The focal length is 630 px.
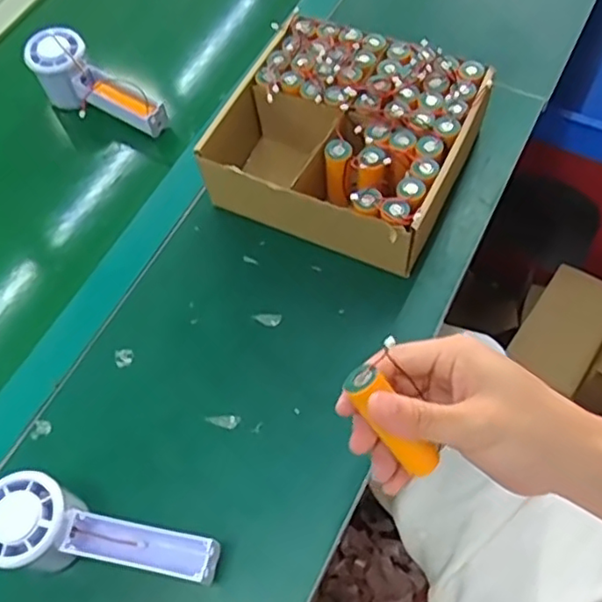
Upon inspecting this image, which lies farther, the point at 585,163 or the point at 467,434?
the point at 585,163

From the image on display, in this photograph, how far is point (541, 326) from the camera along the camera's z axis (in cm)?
117.0

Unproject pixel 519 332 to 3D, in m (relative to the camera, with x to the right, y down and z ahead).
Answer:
(0.421, 0.060, 1.215)

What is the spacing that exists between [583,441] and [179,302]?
336 mm

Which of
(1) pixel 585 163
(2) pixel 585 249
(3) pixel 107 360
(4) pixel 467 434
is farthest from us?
(2) pixel 585 249

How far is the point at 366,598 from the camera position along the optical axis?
107.1 centimetres

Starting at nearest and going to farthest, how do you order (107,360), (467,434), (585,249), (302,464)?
1. (467,434)
2. (302,464)
3. (107,360)
4. (585,249)

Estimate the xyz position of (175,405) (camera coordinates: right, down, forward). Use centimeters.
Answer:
(-9.8, 8.2, 49.5)

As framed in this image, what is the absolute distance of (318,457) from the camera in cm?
46.9

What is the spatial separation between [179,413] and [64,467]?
9.3cm

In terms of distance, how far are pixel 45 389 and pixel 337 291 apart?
0.819 feet

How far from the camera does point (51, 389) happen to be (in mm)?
510

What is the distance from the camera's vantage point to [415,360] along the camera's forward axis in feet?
1.13

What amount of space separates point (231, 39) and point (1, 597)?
2.301ft

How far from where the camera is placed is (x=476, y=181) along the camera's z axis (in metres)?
0.57

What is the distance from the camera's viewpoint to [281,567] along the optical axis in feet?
1.42

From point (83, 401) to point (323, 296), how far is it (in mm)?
210

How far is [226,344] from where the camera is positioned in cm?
51.4

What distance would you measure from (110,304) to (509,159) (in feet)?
1.24

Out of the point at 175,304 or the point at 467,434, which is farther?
the point at 175,304

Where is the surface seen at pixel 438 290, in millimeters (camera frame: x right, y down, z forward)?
(113, -8, 519)

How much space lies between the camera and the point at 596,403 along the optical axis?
817mm

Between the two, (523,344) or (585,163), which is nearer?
(585,163)
